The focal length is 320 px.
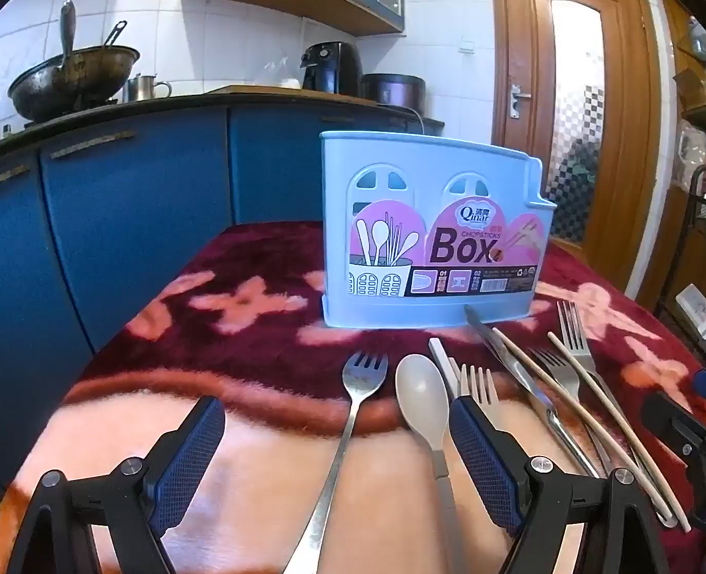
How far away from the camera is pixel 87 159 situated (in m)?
0.344

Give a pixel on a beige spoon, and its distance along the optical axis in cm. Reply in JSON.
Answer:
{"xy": [424, 403], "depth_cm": 15.5}

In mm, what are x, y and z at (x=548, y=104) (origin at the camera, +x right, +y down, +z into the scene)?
(922, -881, 1119)

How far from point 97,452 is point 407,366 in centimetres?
17.9

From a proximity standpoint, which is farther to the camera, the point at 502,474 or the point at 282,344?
the point at 282,344

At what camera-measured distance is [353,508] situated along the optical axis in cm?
10.7

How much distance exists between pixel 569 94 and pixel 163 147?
1.618 m

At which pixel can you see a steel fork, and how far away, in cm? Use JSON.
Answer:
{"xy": [346, 424], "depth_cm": 14.7}

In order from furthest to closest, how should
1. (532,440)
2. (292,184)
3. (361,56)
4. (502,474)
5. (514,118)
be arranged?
(361,56)
(514,118)
(292,184)
(532,440)
(502,474)

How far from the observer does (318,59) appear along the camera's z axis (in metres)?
0.990

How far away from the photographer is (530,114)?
1.192m

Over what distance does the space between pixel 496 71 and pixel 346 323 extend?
160.4cm

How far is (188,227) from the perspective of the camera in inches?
22.13

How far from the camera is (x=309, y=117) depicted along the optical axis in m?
0.741

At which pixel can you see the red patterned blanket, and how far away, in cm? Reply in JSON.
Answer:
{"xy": [253, 351], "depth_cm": 19.8}

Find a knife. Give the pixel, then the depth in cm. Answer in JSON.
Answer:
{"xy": [517, 372], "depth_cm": 17.5}

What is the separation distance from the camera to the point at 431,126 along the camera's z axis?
140.3cm

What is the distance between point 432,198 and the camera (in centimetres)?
20.0

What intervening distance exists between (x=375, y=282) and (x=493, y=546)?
0.178 m

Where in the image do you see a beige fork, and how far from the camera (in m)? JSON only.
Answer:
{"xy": [478, 388], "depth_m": 0.165}

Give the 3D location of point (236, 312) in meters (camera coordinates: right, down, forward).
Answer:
(-0.095, 0.020, 0.248)

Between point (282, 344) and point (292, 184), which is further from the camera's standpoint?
point (292, 184)
